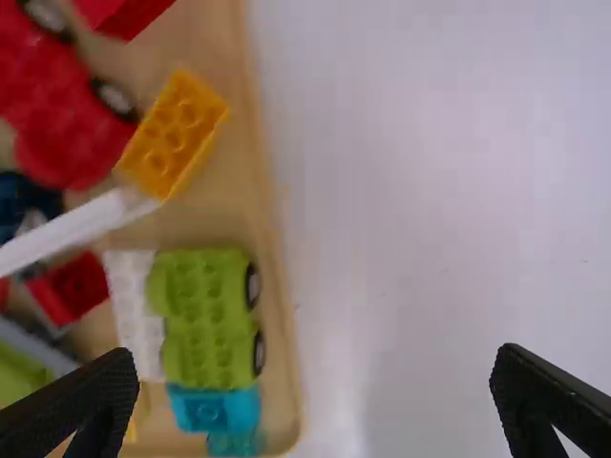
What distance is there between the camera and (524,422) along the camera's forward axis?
0.270 feet

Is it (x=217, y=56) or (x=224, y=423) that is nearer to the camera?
(x=217, y=56)

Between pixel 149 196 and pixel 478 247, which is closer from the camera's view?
pixel 149 196

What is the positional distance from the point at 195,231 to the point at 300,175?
2.89 inches

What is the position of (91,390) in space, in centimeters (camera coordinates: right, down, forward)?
(-4.6, 3.3, 7.6)

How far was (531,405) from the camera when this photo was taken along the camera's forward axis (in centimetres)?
7.9

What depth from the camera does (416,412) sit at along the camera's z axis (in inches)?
10.33

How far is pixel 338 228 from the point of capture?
0.221 meters

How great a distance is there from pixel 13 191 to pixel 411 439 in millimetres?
300

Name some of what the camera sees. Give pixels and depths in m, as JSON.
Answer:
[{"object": "white block", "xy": [138, 309], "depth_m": 0.235}, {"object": "wooden tray", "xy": [284, 363], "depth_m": 0.253}, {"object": "turquoise block", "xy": [218, 411], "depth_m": 0.241}, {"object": "studded yellow block", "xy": [174, 134], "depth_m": 0.185}]

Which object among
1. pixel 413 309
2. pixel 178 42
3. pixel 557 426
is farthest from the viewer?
pixel 413 309

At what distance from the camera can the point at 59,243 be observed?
186 millimetres

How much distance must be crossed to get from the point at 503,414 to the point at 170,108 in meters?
0.183

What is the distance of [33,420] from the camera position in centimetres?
6.2

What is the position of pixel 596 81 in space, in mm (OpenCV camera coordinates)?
(141, -76, 185)

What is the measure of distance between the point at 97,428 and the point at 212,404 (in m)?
0.172

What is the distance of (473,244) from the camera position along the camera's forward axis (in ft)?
0.715

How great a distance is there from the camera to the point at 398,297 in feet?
0.765
